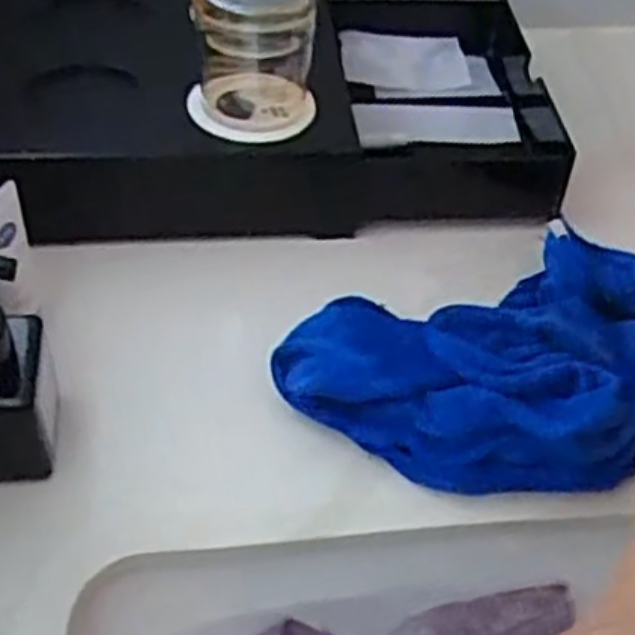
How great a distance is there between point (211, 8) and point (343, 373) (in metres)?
0.247

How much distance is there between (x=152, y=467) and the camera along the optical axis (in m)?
0.556

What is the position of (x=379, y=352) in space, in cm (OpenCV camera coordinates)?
(3.6, 2.1, 56.1)

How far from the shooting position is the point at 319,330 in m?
0.578

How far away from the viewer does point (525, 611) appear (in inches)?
22.02

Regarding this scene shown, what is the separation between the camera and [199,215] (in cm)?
67.3

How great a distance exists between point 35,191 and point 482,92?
37.7 centimetres

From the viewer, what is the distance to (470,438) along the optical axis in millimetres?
542

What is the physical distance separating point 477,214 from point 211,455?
0.272 m

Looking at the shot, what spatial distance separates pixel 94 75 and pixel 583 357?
0.406 m

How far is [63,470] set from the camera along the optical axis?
1.785 feet

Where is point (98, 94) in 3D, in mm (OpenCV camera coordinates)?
(-158, -162, 731)

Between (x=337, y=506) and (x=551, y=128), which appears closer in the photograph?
(x=337, y=506)

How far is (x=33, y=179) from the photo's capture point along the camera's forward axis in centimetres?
62.8

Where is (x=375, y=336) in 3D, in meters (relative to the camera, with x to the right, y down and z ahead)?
(0.034, 0.011, 0.568)

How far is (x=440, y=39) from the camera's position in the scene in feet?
2.744

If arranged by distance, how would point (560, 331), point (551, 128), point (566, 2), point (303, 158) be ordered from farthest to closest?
point (566, 2) > point (551, 128) > point (303, 158) > point (560, 331)

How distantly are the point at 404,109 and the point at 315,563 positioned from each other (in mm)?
388

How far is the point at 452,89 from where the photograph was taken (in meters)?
0.809

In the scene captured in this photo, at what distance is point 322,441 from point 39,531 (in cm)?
16.5

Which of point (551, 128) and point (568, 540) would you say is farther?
point (551, 128)

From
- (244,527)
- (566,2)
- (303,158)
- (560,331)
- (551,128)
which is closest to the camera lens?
(244,527)

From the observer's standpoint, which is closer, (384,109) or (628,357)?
(628,357)
